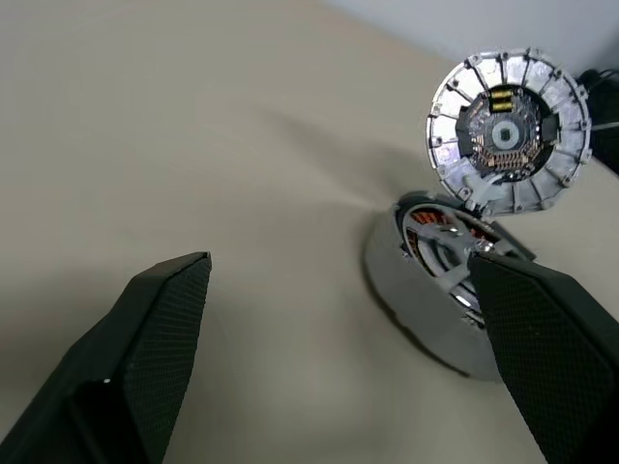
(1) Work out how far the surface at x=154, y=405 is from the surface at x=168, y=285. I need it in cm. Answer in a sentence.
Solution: My estimate is 2.1 centimetres.
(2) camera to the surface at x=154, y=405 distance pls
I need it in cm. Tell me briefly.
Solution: 6.5 centimetres.
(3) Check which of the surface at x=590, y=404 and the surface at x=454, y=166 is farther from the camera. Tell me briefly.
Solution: Farther: the surface at x=454, y=166
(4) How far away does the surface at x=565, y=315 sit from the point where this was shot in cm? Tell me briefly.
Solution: Maybe 6.6 centimetres.
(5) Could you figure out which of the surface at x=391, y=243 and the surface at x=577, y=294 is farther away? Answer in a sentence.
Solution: The surface at x=391, y=243, it's more distant.
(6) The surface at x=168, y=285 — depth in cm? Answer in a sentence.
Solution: It's 7.4 centimetres away.
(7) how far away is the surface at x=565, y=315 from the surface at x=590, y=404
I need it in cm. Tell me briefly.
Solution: Approximately 1.4 centimetres.
